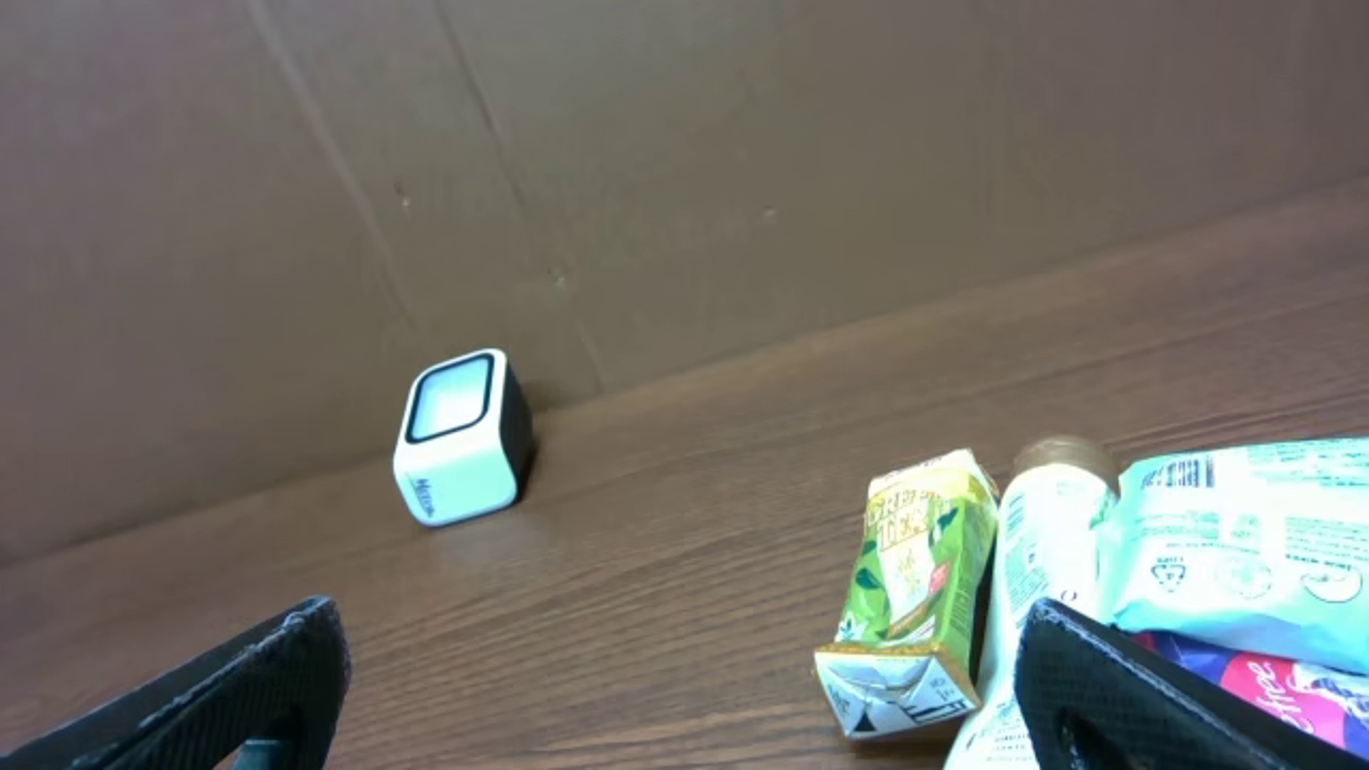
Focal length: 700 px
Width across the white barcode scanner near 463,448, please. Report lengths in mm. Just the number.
109
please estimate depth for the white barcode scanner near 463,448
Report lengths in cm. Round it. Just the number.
51
